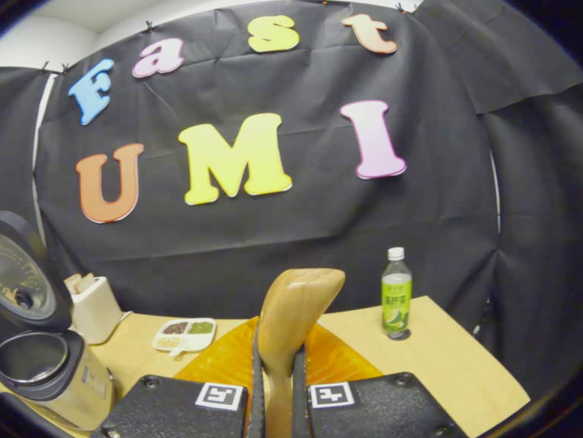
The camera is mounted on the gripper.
Check whether the distance from the camera to the point at (433, 133) is below 0.36 metres. (yes/no) No.
From this vantage point, how far off is the point at (128, 371)? Roughly is fine. About 0.34 metres.
How far into the scene is the point at (275, 346), counting from the camera? Roughly is fine. About 0.09 metres.
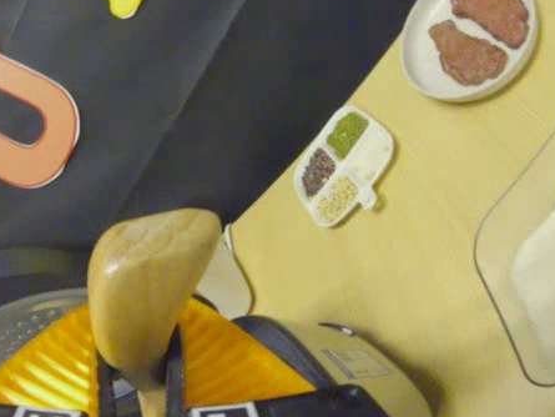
Check whether the distance from the camera to the point at (51, 375) is below 0.2 metres. (yes/no) Yes.
From this vantage point, how far off is the point at (145, 64)? Roughly is fine. About 0.64 metres.
How far into the scene is the point at (173, 162), counting from the camera? Roughly is fine. About 0.76 metres.
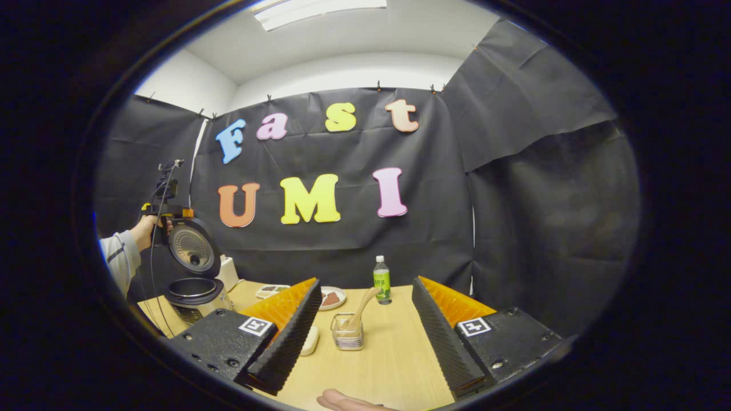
Check whether the distance from the camera to the point at (342, 94) is below 0.4 metres. (yes/no) No.
From this vantage point, how far off is the point at (249, 104)? Roughly is fine. About 0.99 metres.
How far into the scene is the point at (336, 292), counting from the camera? Roughly is fine. About 0.74 metres.
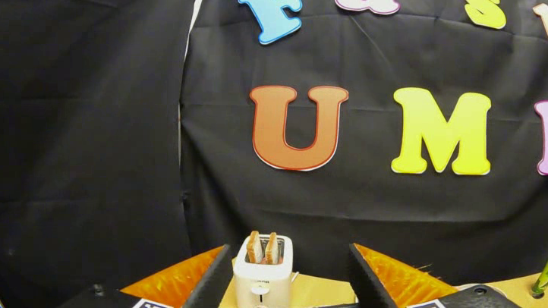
Check whether the distance from the camera to the point at (373, 245) is below 0.33 metres. (yes/no) No.
From this vantage point, how far off is the point at (485, 234)? Roughly is fine. About 0.55 metres.
How far into the scene is the point at (206, 132), counting from the camera? Roughly is fine. About 0.80 metres.
